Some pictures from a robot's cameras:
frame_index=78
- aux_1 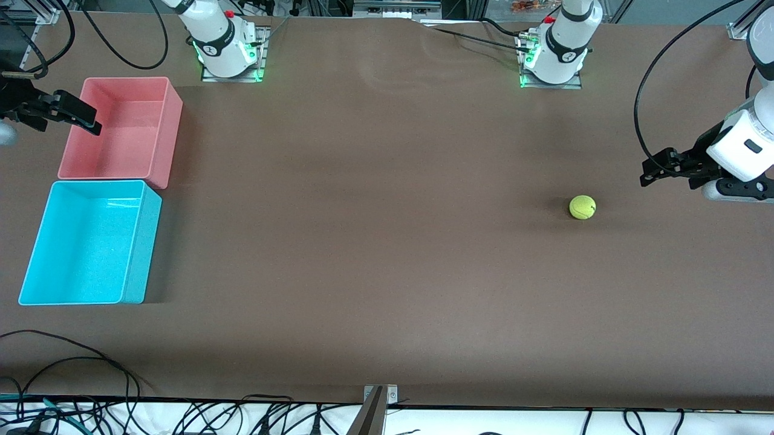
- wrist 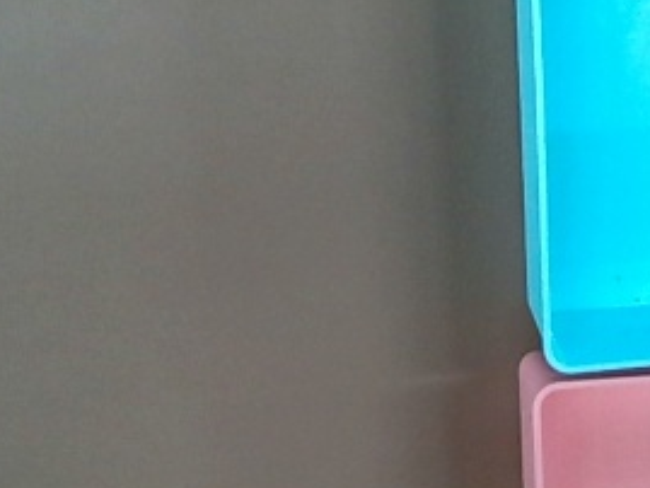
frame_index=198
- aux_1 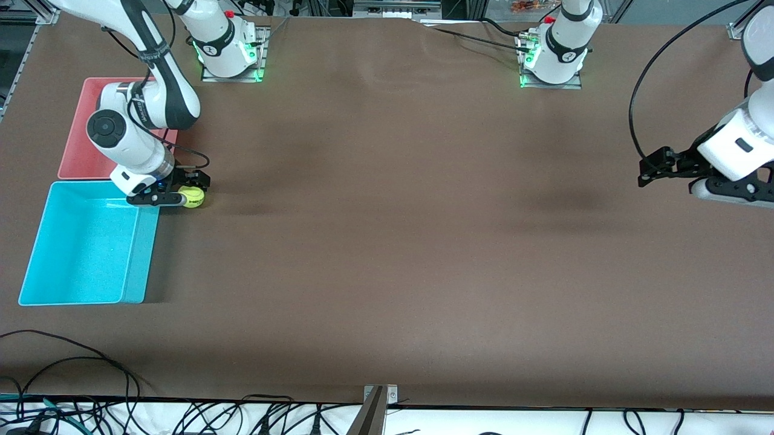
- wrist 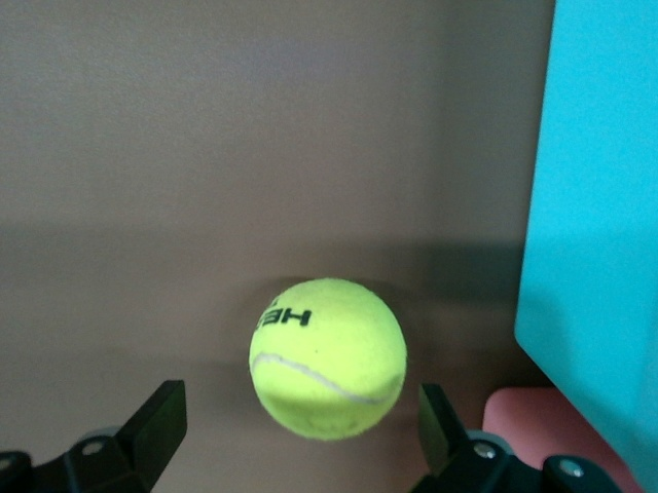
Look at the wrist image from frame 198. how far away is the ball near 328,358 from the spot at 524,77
Around 15.7 cm.
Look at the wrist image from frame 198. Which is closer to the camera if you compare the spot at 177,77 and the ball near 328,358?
The ball near 328,358.
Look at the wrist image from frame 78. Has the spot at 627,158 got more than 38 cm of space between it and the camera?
Yes.
